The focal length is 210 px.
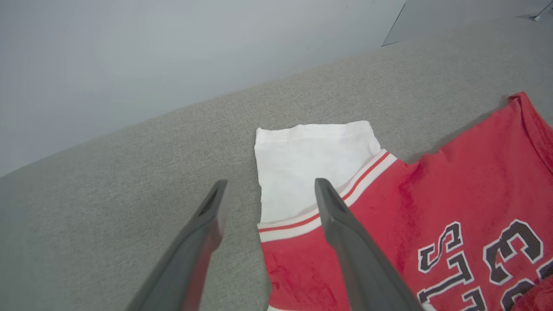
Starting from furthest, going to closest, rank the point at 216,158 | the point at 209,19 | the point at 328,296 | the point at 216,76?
the point at 216,76, the point at 209,19, the point at 216,158, the point at 328,296

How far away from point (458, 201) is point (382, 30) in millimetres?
408

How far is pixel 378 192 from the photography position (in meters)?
0.242

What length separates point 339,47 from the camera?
1.573 feet

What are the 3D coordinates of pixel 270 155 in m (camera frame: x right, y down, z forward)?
(-0.007, 0.008, 0.263)

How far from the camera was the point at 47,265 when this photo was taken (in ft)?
0.679

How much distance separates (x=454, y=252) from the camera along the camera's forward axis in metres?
0.213

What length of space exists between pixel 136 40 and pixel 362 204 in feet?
1.305

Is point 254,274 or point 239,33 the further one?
point 239,33

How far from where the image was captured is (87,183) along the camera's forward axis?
0.250 metres

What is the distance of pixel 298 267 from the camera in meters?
0.202

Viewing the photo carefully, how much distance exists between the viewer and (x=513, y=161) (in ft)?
0.865

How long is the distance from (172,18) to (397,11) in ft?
1.452

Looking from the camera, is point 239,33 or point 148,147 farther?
point 239,33

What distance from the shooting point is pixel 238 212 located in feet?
0.755

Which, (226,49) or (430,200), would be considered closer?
(430,200)

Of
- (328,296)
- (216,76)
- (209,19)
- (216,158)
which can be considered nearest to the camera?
(328,296)

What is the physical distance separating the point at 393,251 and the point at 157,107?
48.2 centimetres

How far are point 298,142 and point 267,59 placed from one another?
25.4 centimetres

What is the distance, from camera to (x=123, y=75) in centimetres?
36.5

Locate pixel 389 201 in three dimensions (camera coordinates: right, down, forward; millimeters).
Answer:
(128, 59, 237)

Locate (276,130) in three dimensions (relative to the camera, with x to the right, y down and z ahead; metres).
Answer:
(0.000, -0.025, 0.286)

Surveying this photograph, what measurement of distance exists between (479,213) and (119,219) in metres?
0.402
